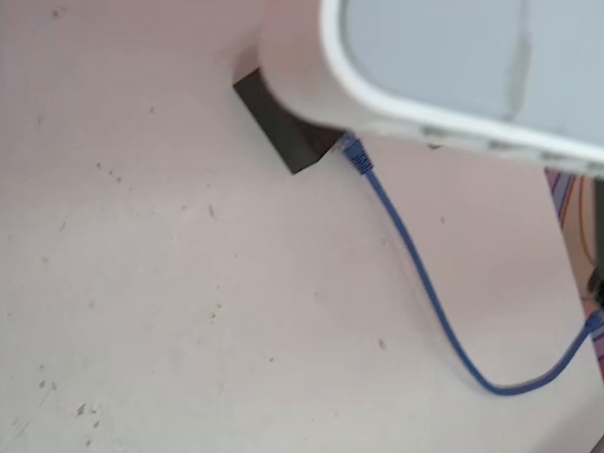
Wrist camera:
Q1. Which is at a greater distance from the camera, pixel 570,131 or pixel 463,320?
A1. Pixel 463,320

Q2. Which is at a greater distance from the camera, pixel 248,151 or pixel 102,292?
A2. Pixel 248,151

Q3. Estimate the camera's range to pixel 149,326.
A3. 29.7 cm

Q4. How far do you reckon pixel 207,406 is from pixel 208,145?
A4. 13.8 cm

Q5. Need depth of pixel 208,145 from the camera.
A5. 33.6 cm

